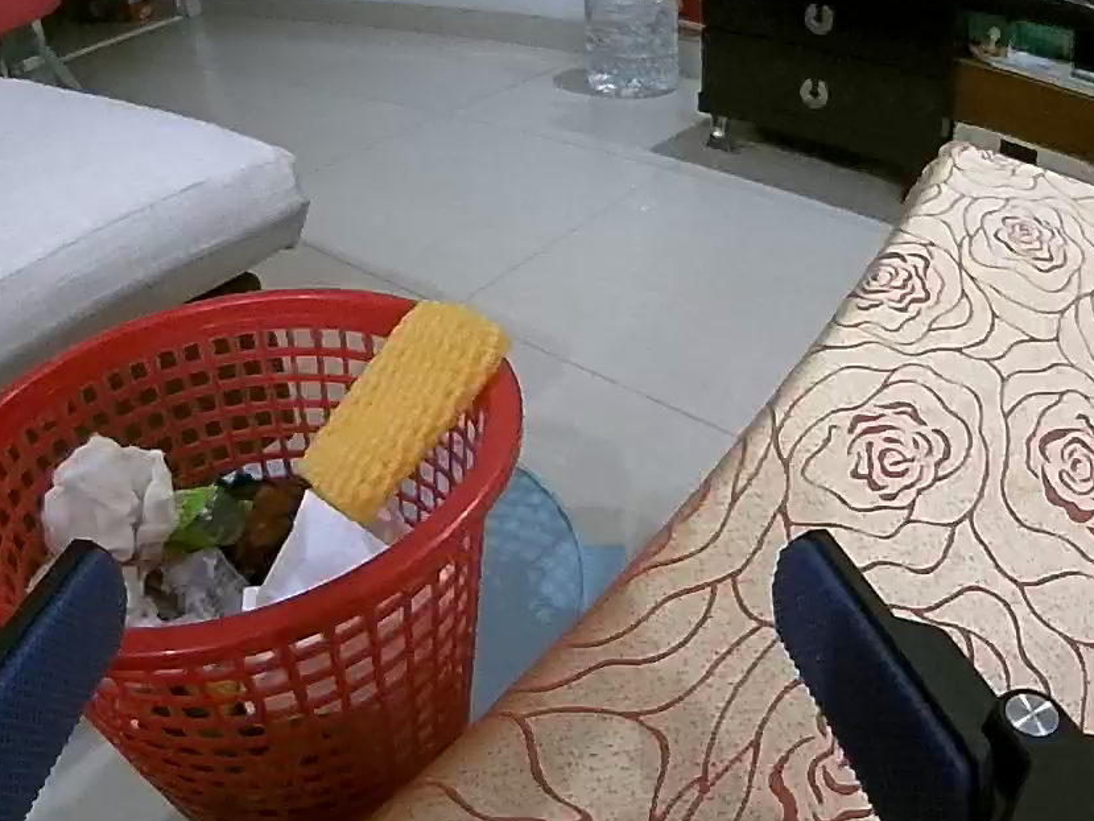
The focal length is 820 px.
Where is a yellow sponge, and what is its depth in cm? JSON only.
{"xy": [438, 357], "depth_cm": 26.9}
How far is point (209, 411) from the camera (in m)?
0.36
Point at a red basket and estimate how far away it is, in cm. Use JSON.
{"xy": [284, 721], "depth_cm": 21.6}
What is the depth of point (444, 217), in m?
1.44
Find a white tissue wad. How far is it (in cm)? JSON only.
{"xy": [327, 541], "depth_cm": 25.6}
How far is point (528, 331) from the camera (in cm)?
112.1
